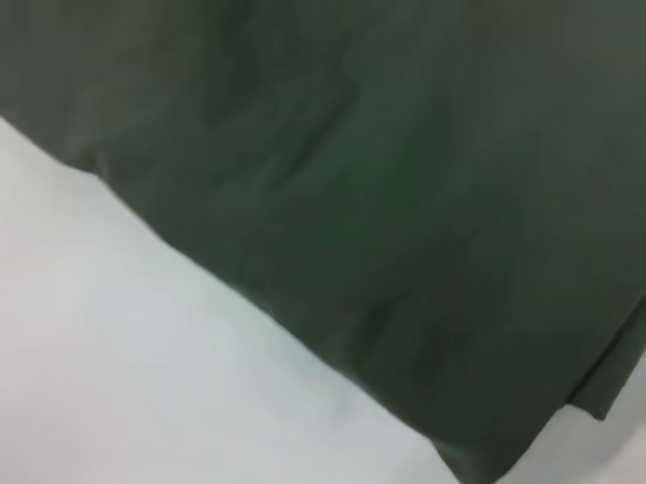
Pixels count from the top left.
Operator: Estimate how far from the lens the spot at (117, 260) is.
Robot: 26.8 cm
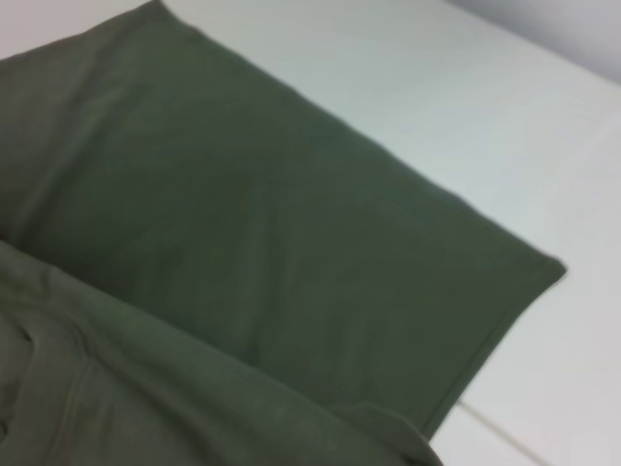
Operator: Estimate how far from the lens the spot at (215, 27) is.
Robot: 71.4 cm
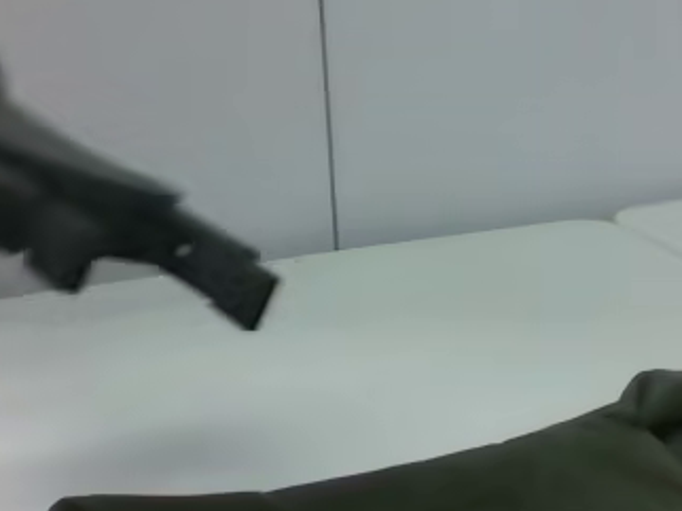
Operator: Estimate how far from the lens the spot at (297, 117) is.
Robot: 84.5 cm
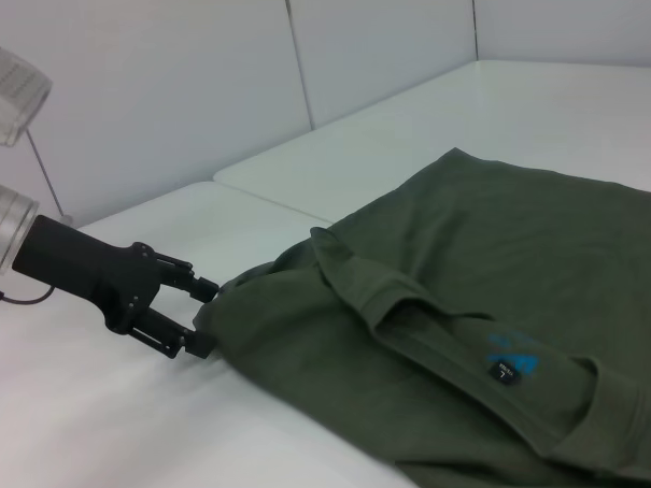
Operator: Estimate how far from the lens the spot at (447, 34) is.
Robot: 112.0 cm
